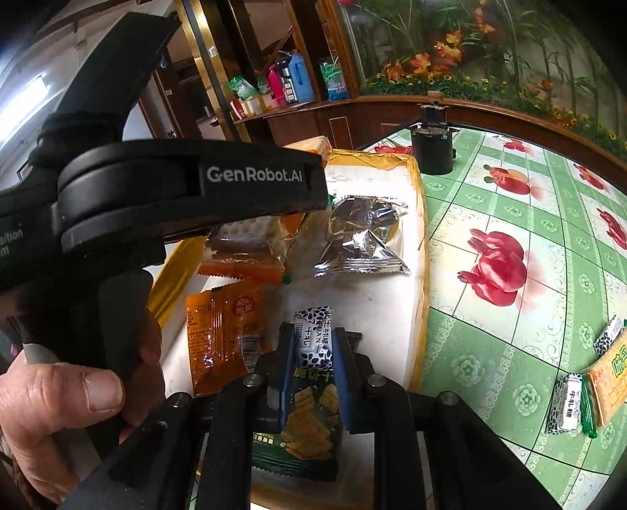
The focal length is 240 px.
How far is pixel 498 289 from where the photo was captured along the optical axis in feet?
0.461

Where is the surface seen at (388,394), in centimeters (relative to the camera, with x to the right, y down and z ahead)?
(2.6, 4.1, 6.9)

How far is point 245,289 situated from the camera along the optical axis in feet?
0.576

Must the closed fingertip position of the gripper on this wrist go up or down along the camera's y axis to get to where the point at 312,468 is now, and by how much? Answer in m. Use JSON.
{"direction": "down", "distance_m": 0.067}

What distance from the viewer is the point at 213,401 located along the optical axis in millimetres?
69

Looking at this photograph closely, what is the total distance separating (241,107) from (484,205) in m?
1.907

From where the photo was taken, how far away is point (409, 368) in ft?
0.409

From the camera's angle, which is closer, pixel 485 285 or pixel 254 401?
pixel 254 401

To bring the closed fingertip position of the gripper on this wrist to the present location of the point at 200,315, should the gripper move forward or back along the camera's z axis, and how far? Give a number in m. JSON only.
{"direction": "forward", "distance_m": 0.032}

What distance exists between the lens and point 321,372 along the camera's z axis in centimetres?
12.7

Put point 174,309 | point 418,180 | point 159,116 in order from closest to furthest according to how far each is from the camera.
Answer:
point 174,309
point 418,180
point 159,116

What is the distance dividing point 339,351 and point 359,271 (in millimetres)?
82

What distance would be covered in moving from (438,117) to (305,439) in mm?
561

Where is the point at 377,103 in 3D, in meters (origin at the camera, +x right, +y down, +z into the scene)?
(0.363, -0.886, 1.017)

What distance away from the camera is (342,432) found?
4.27 inches

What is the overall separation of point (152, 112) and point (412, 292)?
5097 mm

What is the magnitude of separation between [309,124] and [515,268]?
1.382 metres

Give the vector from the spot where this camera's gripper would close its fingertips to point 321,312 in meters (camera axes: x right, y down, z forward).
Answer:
(0.005, -0.014, 0.000)

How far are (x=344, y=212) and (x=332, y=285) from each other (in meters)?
0.068

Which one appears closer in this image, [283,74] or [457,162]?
[457,162]

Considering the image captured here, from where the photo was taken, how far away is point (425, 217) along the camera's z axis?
15.9 centimetres

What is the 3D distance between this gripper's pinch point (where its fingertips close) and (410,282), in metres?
0.086

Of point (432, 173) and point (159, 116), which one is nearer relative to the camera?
point (432, 173)

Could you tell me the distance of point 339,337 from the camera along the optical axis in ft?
0.358

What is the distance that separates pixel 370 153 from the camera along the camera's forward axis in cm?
24.1

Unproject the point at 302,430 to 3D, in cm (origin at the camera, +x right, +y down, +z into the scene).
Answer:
(-0.4, 8.5, 10.8)

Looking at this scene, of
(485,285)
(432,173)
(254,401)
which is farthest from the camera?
(432,173)
